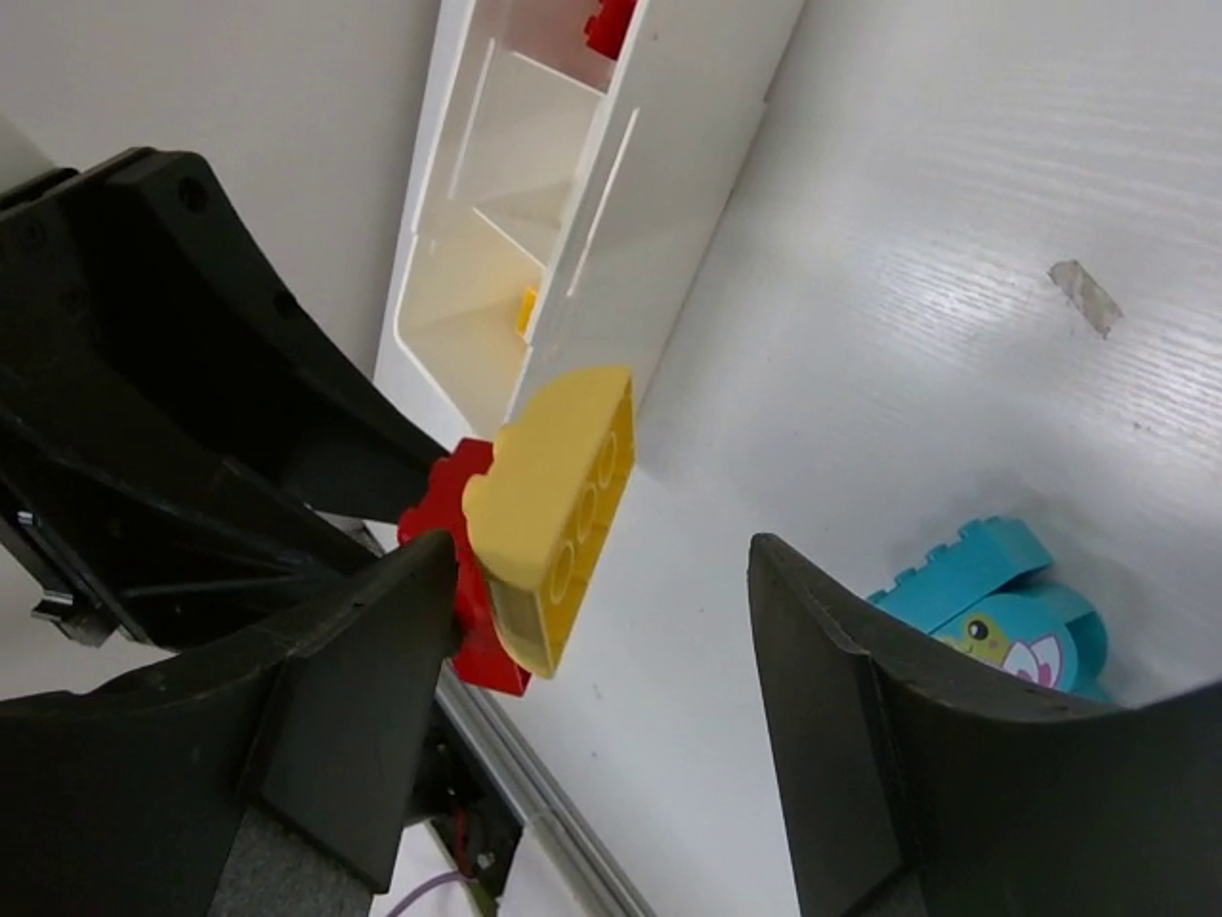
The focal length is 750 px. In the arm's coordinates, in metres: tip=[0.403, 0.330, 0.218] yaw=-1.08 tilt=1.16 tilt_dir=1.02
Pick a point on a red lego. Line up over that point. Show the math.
Red lego: pixel (482, 663)
Going straight down, the gripper lands at: (598, 549)
Gap right in the picture ≈ -0.048 m
Gap up in the picture ≈ -0.032 m
Picture right, in the arm's axes = (cos(yaw), sin(yaw)) = (cos(-1.08), sin(-1.08)) = (0.471, -0.882)
Picture up, in the arm's axes = (-sin(yaw), cos(yaw)) = (0.882, 0.471)
Move = gap right × picture right + gap up × picture up = -0.048 × (0.471, -0.882) + (-0.032) × (0.882, 0.471) = (-0.051, 0.027) m
New position = tip + move = (0.403, 0.330) + (-0.051, 0.027) = (0.352, 0.357) m
Distance to move = √((-0.051)² + 0.027²) = 0.058 m
Lined up before the move (within 0.02 m)? 0.058 ≥ 0.02, so no
